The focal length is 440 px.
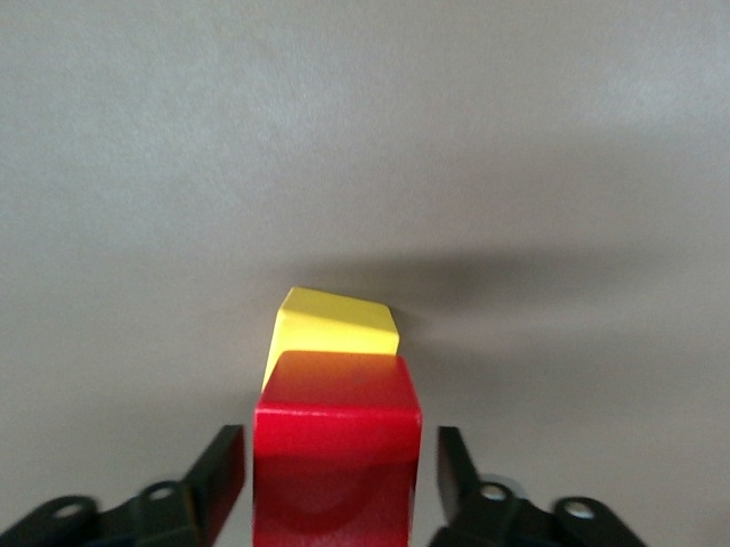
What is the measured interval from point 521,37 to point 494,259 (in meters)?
0.102

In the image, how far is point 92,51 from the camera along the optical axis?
19.2 cm

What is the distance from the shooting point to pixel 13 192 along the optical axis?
0.665 ft

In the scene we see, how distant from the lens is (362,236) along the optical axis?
0.698 ft

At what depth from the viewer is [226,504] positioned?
136 mm

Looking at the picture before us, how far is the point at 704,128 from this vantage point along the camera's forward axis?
210mm

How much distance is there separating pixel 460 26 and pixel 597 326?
0.161 m

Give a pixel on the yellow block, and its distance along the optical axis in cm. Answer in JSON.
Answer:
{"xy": [334, 327], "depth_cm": 17.0}

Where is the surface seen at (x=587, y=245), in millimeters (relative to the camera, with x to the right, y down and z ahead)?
(109, -16, 218)

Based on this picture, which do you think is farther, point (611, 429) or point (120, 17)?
point (611, 429)

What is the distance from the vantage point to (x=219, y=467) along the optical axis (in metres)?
0.130

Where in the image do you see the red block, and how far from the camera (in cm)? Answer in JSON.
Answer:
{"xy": [338, 440], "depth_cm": 13.0}

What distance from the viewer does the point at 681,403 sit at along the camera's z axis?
0.239 m

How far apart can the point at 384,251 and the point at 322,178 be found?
4.5 centimetres

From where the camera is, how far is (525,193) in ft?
0.696

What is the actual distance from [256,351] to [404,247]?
90 mm

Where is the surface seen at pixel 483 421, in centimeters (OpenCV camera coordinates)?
(6.1, 7.6, 23.6)

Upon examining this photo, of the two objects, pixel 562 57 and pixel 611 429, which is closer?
pixel 562 57

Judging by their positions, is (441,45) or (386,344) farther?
(441,45)
